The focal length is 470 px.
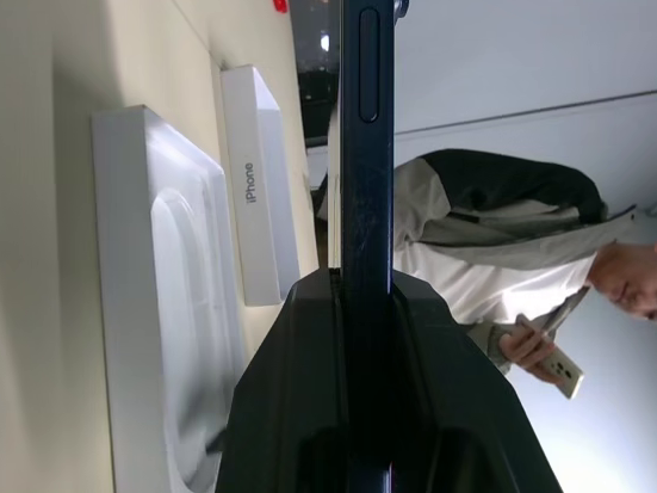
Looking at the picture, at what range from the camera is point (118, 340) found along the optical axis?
0.166 m

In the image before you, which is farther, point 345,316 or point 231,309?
point 231,309

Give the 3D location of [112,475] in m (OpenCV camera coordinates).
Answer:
(-0.073, 0.078, 0.156)

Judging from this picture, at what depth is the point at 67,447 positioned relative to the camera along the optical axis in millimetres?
135

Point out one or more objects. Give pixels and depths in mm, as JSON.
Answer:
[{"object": "phone", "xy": [367, 98], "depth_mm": 79}, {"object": "person", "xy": [502, 254], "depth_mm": 907}]

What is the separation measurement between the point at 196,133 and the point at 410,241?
2.231 feet

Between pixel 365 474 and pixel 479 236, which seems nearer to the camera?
pixel 365 474

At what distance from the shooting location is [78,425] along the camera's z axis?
0.460 feet

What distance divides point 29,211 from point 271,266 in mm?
228

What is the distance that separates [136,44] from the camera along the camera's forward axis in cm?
21.3

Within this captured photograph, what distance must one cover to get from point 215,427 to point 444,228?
745mm

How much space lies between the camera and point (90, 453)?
144mm

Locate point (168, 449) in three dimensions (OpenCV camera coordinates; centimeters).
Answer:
(-6.2, 7.9, 18.0)

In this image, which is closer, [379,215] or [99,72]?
[379,215]

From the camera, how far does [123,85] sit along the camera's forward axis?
196mm

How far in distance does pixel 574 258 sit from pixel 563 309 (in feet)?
0.416

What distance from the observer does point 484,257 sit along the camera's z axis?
0.905m

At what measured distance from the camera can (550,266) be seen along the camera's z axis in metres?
0.920
